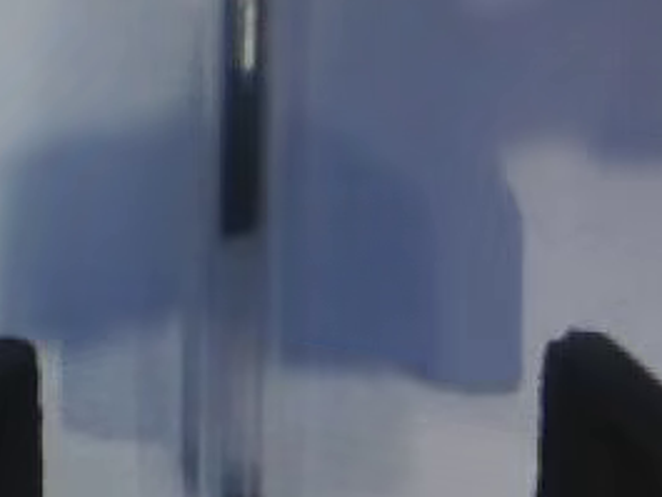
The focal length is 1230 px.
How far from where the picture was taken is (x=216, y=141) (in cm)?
12.8

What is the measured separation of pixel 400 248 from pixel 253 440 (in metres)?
0.027

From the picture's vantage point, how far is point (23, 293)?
133mm

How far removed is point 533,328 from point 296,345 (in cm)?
2.6

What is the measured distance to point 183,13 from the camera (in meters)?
0.124

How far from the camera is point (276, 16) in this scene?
4.92 inches

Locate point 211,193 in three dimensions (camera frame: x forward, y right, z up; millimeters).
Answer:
(130, -13, 6)

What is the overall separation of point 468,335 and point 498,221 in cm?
1.3

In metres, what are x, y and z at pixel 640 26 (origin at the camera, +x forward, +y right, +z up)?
(0.129, 0.032, 0.023)

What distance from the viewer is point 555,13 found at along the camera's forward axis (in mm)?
127

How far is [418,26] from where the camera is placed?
0.416 feet

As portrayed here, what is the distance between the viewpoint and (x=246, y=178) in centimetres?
12.9

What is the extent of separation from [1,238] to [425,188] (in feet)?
0.150

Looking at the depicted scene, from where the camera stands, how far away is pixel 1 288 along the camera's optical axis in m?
0.133

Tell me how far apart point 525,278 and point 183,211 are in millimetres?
38

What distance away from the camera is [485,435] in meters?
0.142

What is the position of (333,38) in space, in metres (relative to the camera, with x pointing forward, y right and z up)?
(0.126, 0.000, 0.022)
